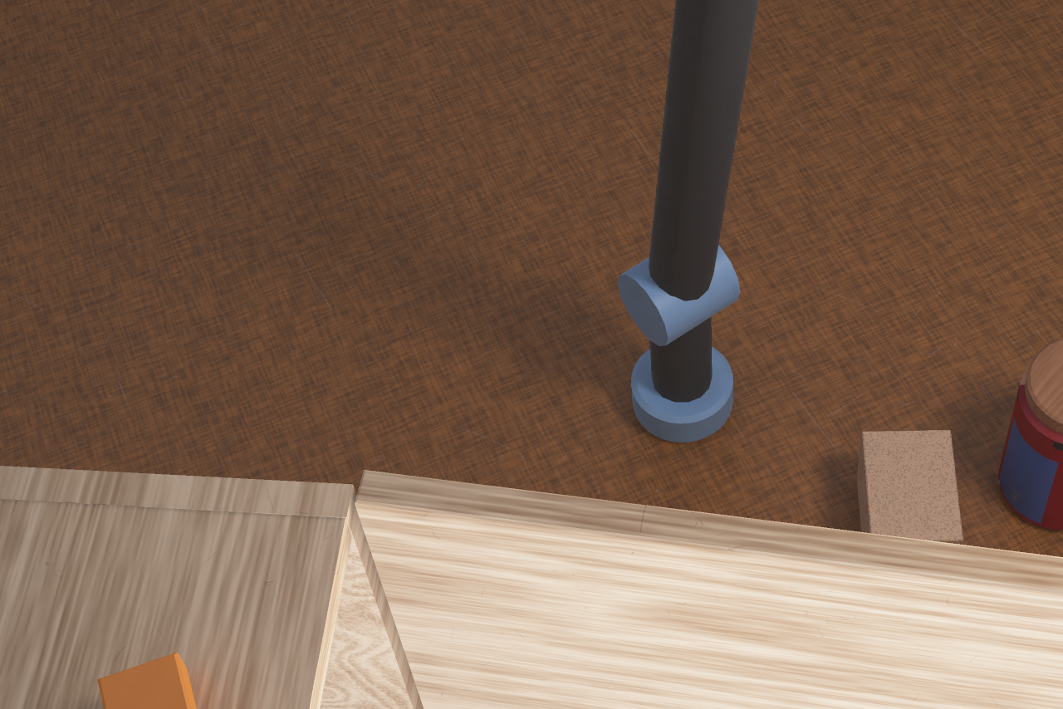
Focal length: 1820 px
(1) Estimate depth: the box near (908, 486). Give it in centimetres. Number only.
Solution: 129
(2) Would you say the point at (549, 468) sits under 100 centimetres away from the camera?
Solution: no
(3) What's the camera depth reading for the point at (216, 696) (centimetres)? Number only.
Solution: 61
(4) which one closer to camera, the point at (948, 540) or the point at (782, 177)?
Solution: point at (948, 540)
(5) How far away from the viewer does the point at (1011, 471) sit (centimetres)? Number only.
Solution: 131
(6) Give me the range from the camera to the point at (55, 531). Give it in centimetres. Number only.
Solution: 66
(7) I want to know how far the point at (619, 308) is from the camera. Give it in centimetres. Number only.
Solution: 148
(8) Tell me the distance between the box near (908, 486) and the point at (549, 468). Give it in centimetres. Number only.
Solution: 28
